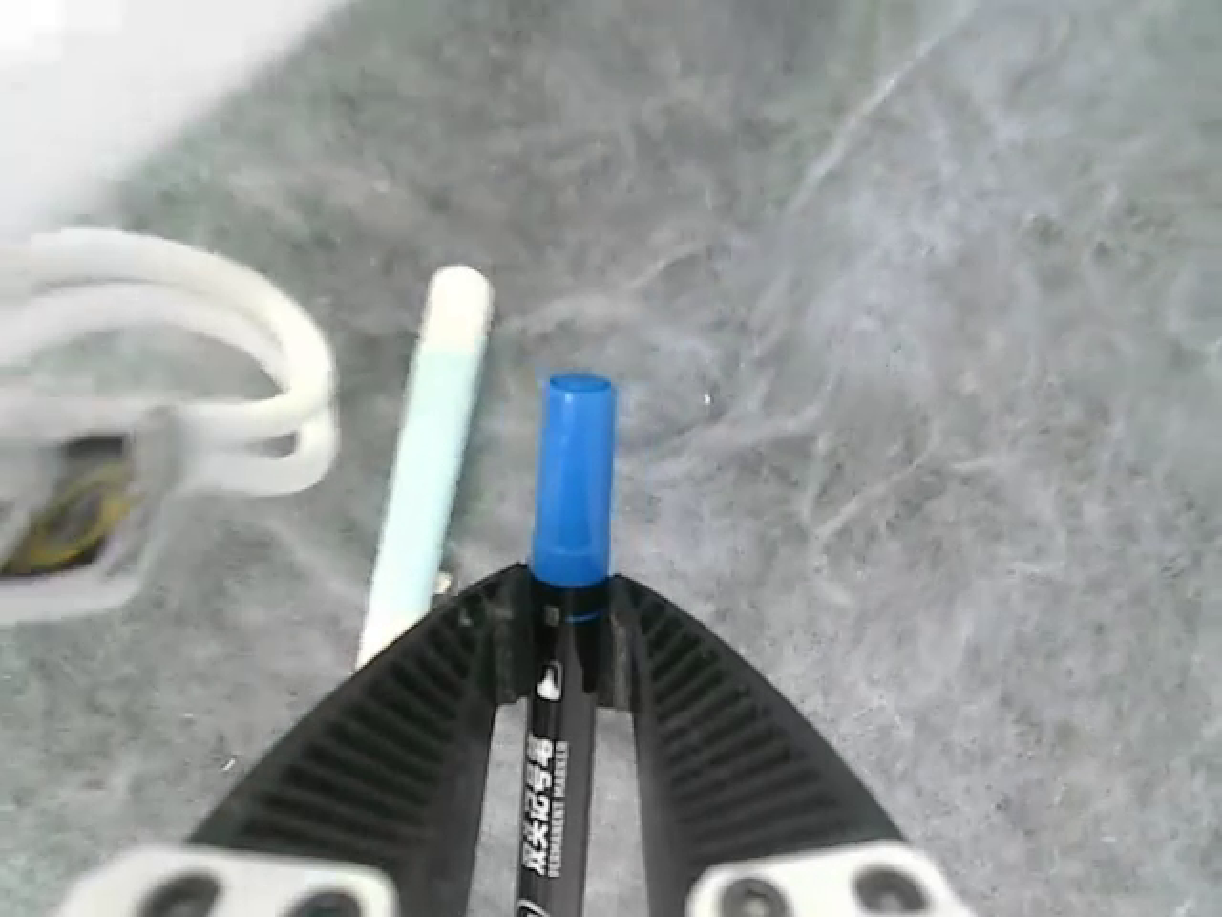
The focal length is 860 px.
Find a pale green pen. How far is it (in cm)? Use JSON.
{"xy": [424, 470], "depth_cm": 16.7}
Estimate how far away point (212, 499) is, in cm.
17.2
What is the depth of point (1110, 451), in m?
0.18
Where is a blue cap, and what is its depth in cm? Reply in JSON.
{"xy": [577, 478], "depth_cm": 11.8}
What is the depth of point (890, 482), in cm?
17.5
